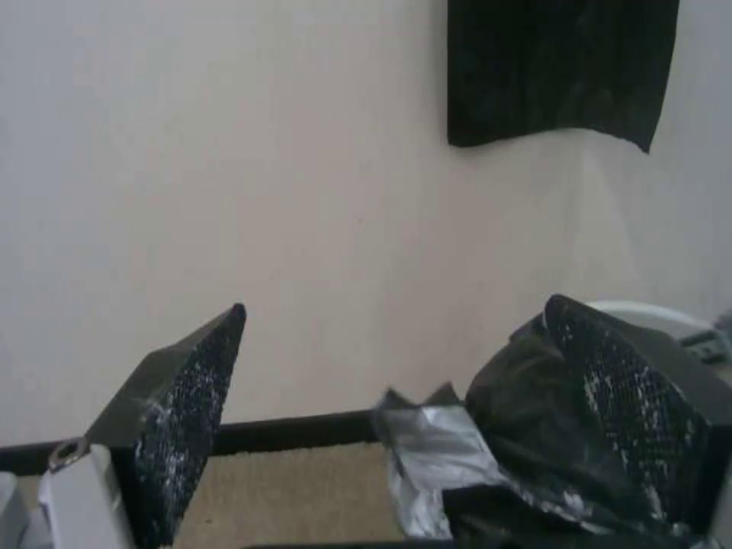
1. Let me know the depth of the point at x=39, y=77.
0.449 meters.
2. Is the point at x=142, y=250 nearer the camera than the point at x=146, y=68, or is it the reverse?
The point at x=146, y=68.
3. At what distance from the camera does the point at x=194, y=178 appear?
0.515 meters.
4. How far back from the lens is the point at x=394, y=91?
0.480 meters.
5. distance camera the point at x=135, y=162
0.501 meters.
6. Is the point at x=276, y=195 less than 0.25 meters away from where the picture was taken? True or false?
False.
